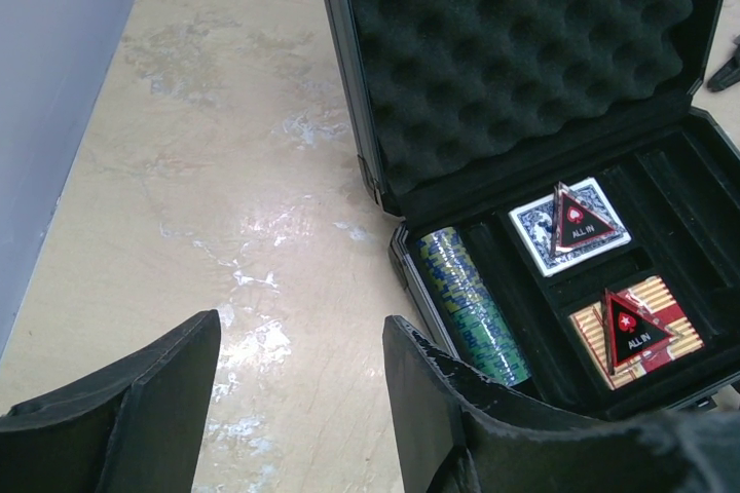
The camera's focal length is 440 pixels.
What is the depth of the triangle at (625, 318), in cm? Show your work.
Real size: about 5.5 cm
Edge pixels: (612, 293), (644, 356)
Size in the image = sqrt((644 - 612)^2 + (356 - 293)^2) = 71 px
Depth = focal length * real size / size in the image = 440 * 5.5 / 71 = 34.1 cm
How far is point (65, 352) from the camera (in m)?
0.385
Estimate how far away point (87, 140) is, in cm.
44.5
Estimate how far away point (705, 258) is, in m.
0.386
